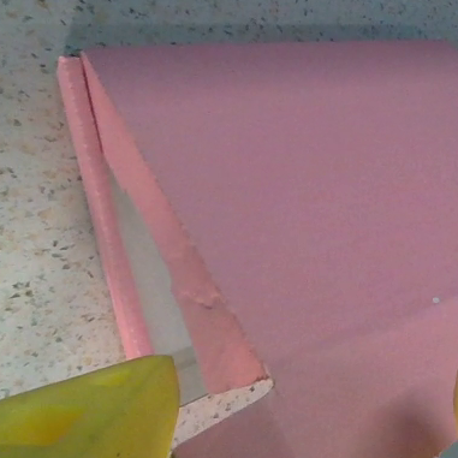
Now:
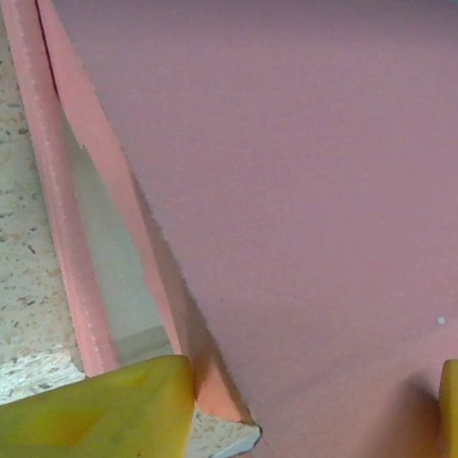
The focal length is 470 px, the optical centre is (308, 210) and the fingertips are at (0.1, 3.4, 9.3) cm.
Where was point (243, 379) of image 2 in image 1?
[258, 343]
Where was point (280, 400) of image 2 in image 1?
[292, 359]
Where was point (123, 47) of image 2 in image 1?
[155, 106]
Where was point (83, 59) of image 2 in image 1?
[124, 118]
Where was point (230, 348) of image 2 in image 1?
[248, 320]
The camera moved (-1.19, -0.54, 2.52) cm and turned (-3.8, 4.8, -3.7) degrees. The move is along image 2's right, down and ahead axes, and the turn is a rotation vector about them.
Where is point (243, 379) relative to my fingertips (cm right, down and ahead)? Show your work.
Match in image 1: (258, 343)
Lens distortion: small
Without the rotation = (258, 343) rotated by (3.8, -4.8, 3.7) degrees = (211, 307)
Disparity in y = 307 - 379 = -72 px
Pixels from centre = 307 - 210 = 97 px
Depth = (focal length · move down - pixels from centre · move ahead) / disparity = (470 · (-0.54) - 97 · 2.52) / (-72) = (-253.8 - 244.44) / (-72) = -498.24 / (-72) = 6.9 cm
Right of the camera = (x - centre x) · depth / focal length = (243 - 308) · 6.9 / 470 = -1.0 cm
Down from the camera = (y - centre y) · depth / focal length = (379 - 210) · 6.9 / 470 = 2.5 cm
From the fingertips = (right, down, depth) - fingertips = (-1.0, 2.5, 6.9) - (0.1, 3.4, 9.3) = (-1.1, -0.9, -2.4) cm
Between the fingers? no
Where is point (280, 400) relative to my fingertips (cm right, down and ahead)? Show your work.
Match in image 1: (292, 359)
Lens distortion: small
Without the rotation = (292, 359) rotated by (3.8, -4.8, 3.7) degrees = (245, 324)
Disparity in y = 324 - 400 = -76 px
Pixels from centre = 324 - 210 = 114 px
Depth = (focal length · move down - pixels from centre · move ahead) / disparity = (470 · (-0.54) - 114 · 2.52) / (-76) = (-253.8 - 287.28) / (-76) = -541.08 / (-76) = 7.1 cm
Right of the camera = (x - centre x) · depth / focal length = (280 - 308) · 7.1 / 470 = -0.4 cm
Down from the camera = (y - centre y) · depth / focal length = (400 - 210) · 7.1 / 470 = 2.9 cm
From the fingertips = (right, down, depth) - fingertips = (-0.4, 2.9, 7.1) - (0.1, 3.4, 9.3) = (-0.5, -0.5, -2.2) cm
Between the fingers? maybe
